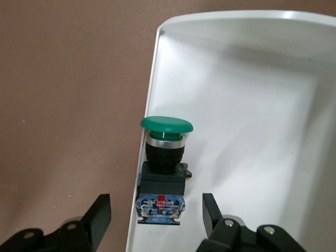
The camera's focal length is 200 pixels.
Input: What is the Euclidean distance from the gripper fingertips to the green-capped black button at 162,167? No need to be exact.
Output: around 0.04 metres
